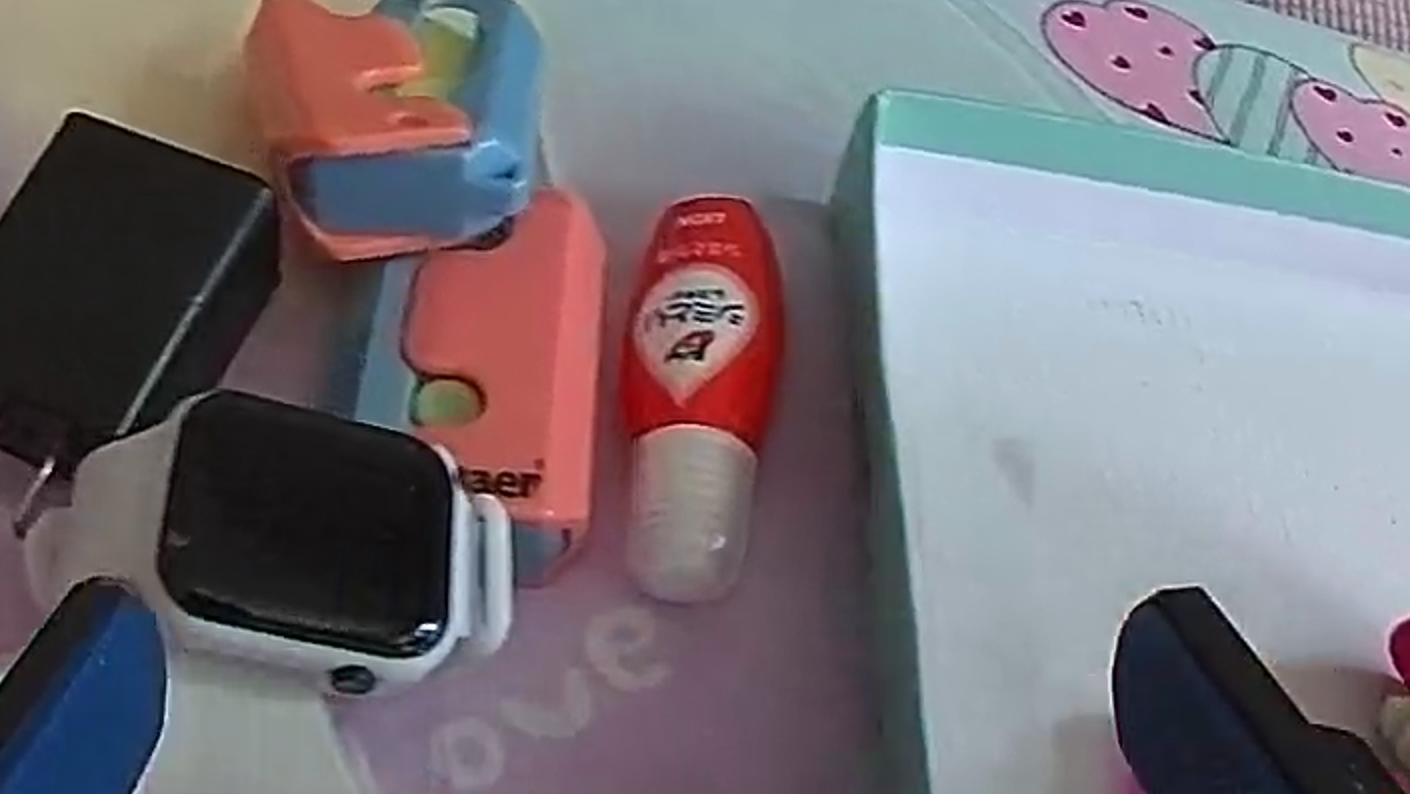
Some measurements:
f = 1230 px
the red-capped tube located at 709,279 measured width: 1.0 inches.
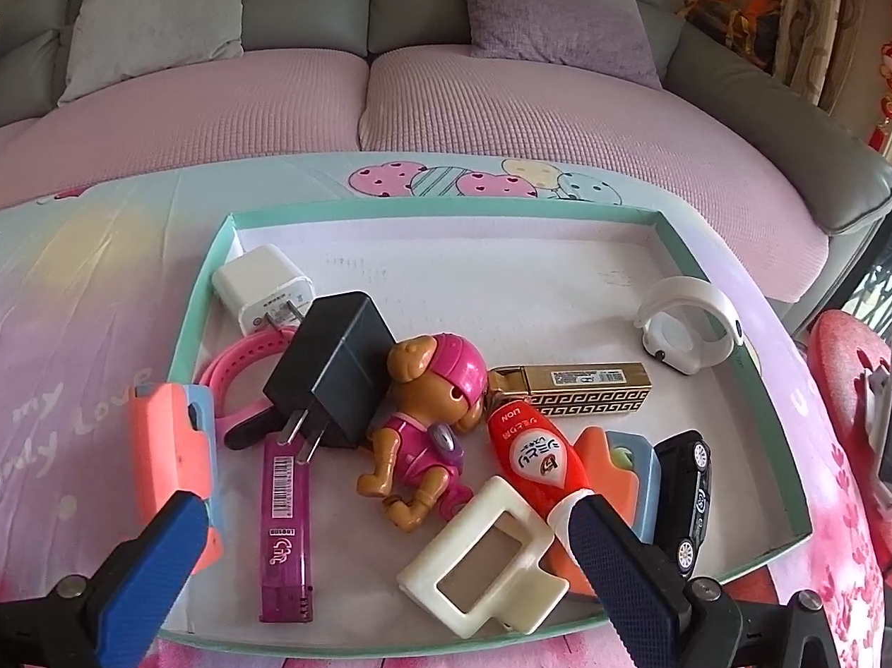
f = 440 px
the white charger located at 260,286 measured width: 1.6 inches.
